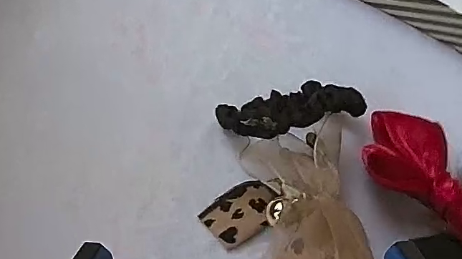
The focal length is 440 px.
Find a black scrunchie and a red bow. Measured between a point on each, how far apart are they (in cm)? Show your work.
Black scrunchie: pixel (263, 118), depth ≈ 22.2 cm
Red bow: pixel (406, 159), depth ≈ 21.5 cm
Offset across the image ≈ 7.6 cm
Depth offset = 22.2 - 21.5 = 0.7 cm
Total distance = sqrt(offset across the image^2 + depth offset^2) = sqrt(7.6^2 + 0.7^2) = 7.6 cm
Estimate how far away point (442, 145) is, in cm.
23.7
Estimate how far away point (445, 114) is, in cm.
26.6
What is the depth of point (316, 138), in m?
0.210
